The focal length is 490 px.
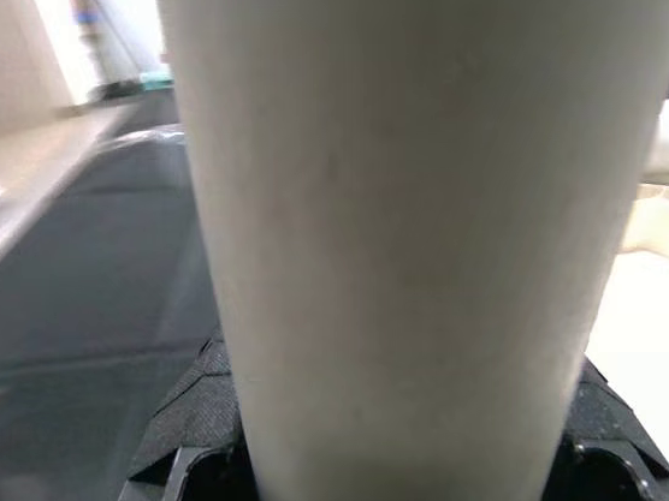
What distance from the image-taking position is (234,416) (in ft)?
0.205

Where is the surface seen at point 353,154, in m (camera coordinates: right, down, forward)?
(0.001, -0.008, 0.040)

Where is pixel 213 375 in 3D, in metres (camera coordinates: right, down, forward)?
(-0.018, 0.018, 0.069)

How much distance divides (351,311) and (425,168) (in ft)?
0.052

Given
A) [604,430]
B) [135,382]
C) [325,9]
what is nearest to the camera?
[325,9]

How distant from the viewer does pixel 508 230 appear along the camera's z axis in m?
0.043

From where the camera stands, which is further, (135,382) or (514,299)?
(135,382)

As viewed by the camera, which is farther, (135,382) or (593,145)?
(135,382)

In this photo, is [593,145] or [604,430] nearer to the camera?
[593,145]

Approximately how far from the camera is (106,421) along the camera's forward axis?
0.218 m

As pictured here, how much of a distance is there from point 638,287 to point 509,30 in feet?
0.847

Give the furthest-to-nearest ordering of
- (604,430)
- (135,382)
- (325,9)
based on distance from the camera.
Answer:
(135,382)
(604,430)
(325,9)

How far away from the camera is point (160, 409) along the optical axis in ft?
0.212

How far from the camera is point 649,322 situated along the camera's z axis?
0.228 meters

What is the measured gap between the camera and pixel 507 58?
3.6 cm

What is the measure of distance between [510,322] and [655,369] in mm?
201

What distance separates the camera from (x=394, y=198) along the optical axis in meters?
0.041

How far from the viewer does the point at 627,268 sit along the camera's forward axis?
0.260 meters

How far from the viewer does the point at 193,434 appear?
6.0 cm

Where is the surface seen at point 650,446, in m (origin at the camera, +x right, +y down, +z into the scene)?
(0.040, 0.025, 0.062)

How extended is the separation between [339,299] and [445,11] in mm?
26
